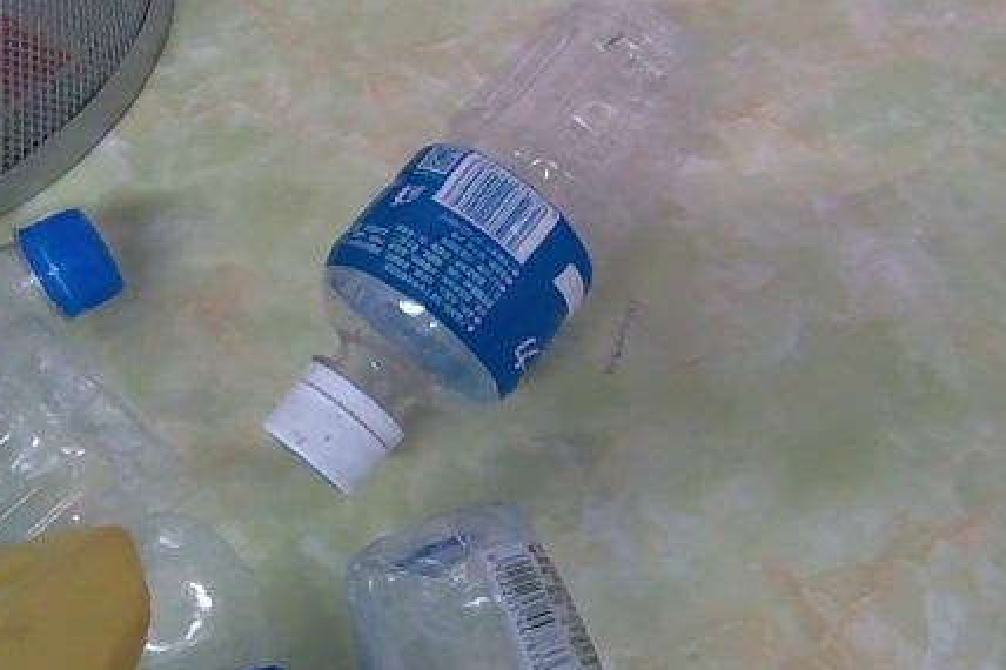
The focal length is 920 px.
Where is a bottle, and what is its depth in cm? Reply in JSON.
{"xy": [450, 285], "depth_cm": 22.9}
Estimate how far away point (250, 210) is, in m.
0.31
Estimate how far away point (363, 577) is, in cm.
21.3
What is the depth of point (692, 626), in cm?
24.2
